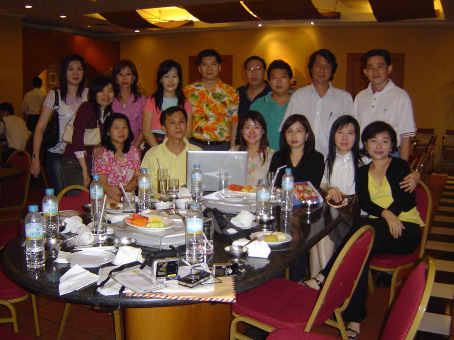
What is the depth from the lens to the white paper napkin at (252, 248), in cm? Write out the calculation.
Opposite edges: (232, 244), (269, 247)
Real size parallel to the image plane ~ 14.1 cm
Size in the image = sqrt((269 - 232)**2 + (247 - 244)**2) = 37 px
Focal length ~ 430 px
Distance = focal length * real size / size in the image = 430 * 14.1 / 37 = 163.9 cm
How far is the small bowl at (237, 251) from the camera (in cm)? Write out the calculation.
Opposite edges: (224, 251), (247, 252)
Real size parallel to the image plane ~ 8.8 cm
Size in the image = sqrt((247 - 224)**2 + (252 - 251)**2) = 23 px
Distance = focal length * real size / size in the image = 430 * 8.8 / 23 = 164.5 cm
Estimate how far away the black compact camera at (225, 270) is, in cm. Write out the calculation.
Opposite edges: (212, 270), (238, 269)
Real size parallel to the image plane ~ 8.8 cm
Size in the image = sqrt((238 - 212)**2 + (270 - 269)**2) = 26 px
Distance = focal length * real size / size in the image = 430 * 8.8 / 26 = 145.5 cm
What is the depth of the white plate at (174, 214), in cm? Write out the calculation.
Opposite edges: (160, 212), (185, 215)
Real size parallel to the image plane ~ 11.9 cm
Size in the image = sqrt((185 - 160)**2 + (215 - 212)**2) = 25 px
Distance = focal length * real size / size in the image = 430 * 11.9 / 25 = 204.7 cm
